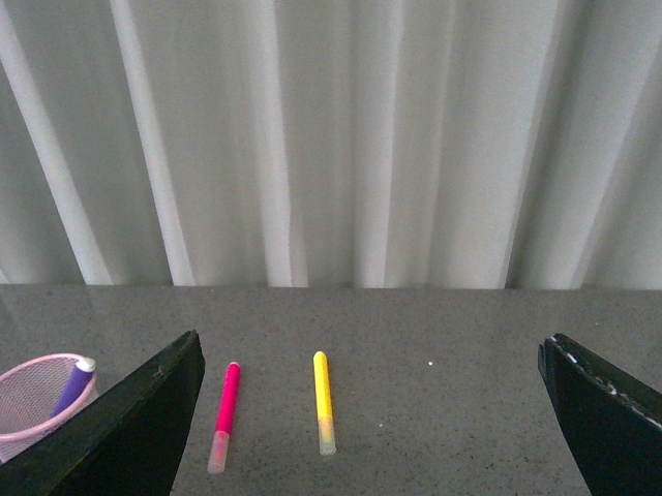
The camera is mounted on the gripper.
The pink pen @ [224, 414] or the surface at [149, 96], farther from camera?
The surface at [149, 96] is farther.
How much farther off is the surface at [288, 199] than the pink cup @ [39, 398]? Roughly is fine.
That's about 18 centimeters.
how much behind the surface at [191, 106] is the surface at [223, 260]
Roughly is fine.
I'd say 14 centimeters.
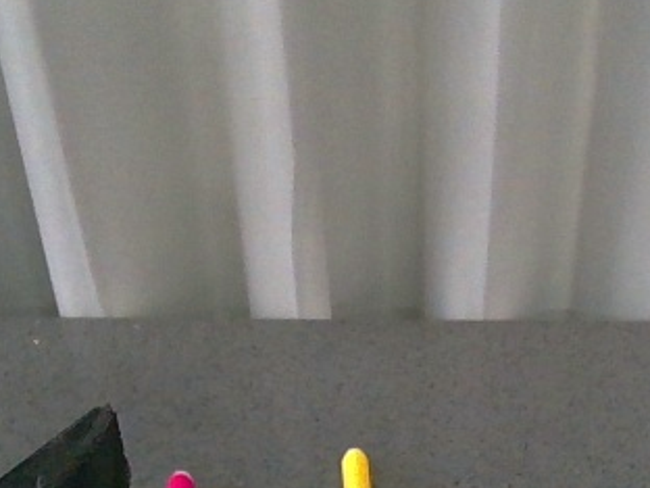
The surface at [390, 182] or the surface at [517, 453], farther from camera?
The surface at [390, 182] is farther.
